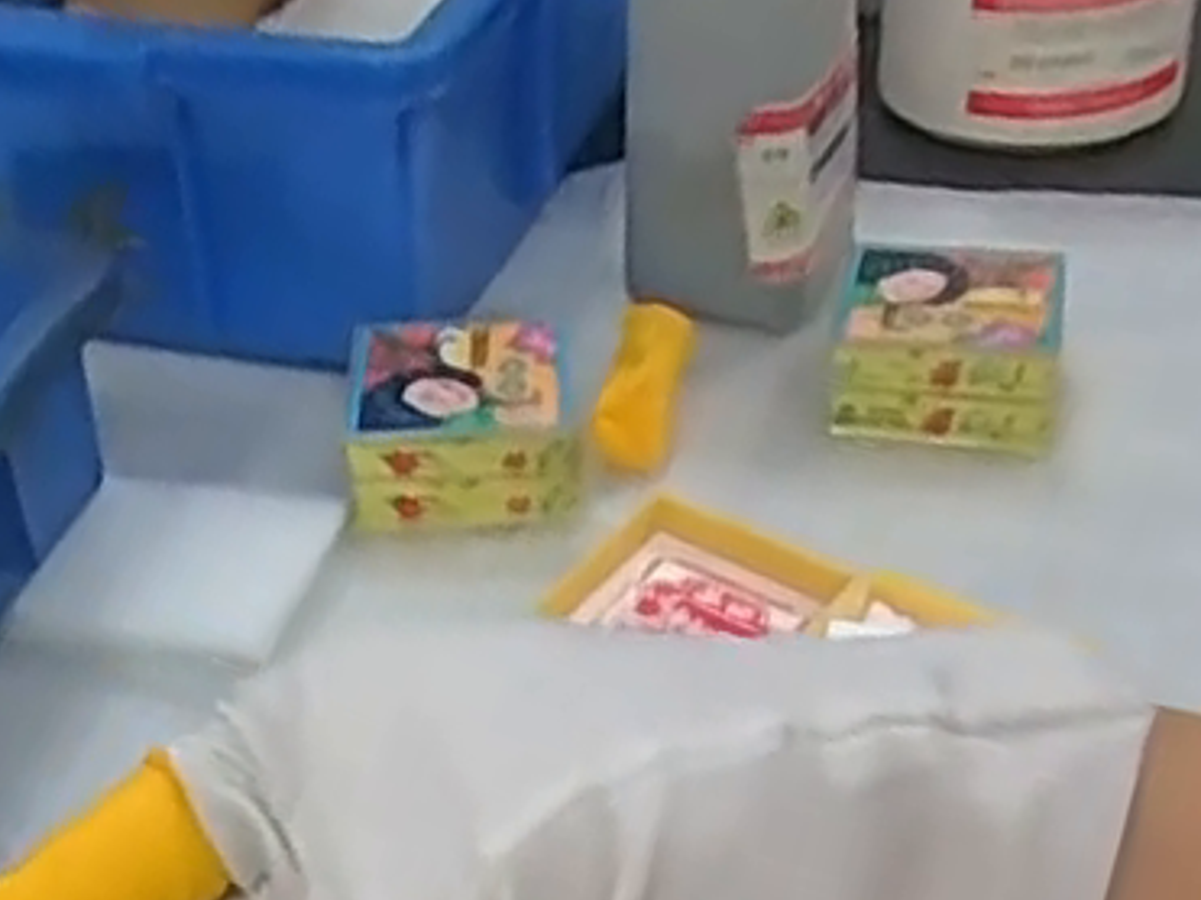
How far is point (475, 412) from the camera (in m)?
0.463
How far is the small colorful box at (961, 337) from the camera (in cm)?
49.0
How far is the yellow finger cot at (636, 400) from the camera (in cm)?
49.4
